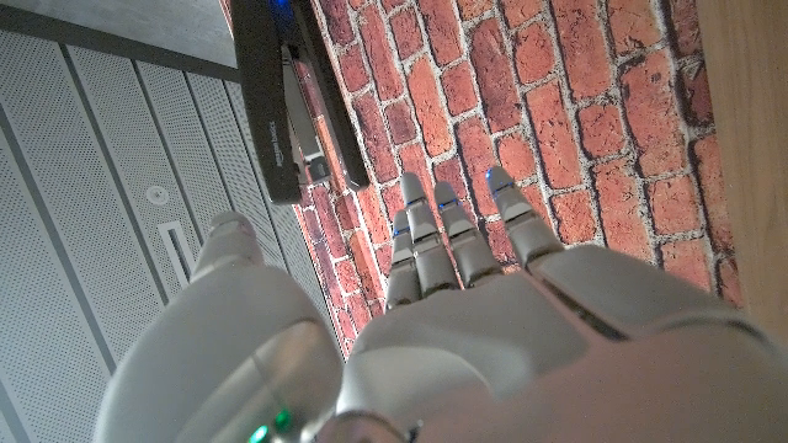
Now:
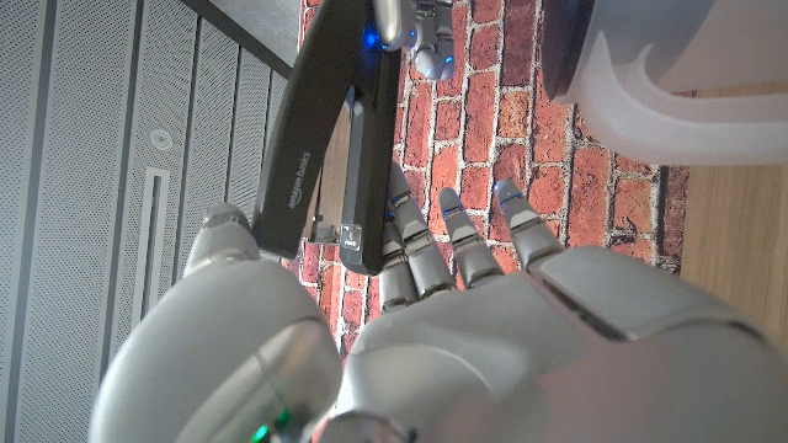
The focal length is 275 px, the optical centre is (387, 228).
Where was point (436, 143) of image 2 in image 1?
[404, 63]
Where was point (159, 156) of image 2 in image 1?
[163, 211]
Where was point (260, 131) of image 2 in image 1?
[240, 146]
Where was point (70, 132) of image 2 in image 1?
[79, 224]
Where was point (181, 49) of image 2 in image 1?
[133, 102]
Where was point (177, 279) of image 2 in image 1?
hidden
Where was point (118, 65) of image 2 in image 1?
[87, 144]
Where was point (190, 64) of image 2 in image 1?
[147, 112]
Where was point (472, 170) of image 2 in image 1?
[449, 72]
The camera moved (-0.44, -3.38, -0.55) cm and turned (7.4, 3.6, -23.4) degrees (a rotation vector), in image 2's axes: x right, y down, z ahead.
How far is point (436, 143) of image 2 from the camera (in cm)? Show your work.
Match in image 1: (404, 63)
Lens distortion: small, but non-square pixels can throw off triangulation
Depth: about 62.2 cm
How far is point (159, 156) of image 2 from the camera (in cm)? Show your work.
Match in image 1: (163, 211)
Lens distortion: small
Without the rotation = (163, 211) rotated by (-7.4, -3.6, 23.4) degrees = (158, 152)
Parallax in y = 152 - 156 = -4 px, too small to triangulate
Depth: about 106.4 cm
